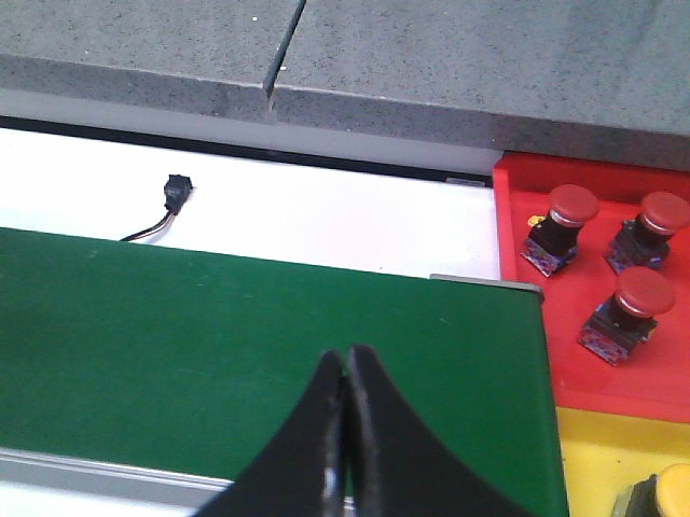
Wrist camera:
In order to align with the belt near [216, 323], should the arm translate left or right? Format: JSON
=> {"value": "left"}
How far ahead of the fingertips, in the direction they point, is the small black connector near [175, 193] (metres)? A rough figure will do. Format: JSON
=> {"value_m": 0.37}
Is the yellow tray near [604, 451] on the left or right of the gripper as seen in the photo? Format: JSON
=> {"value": "right"}
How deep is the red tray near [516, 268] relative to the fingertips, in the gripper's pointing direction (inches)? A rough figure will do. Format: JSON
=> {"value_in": 13}
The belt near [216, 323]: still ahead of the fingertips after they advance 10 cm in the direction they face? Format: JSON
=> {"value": true}
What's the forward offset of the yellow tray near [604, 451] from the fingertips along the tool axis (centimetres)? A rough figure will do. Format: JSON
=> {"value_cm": 20}
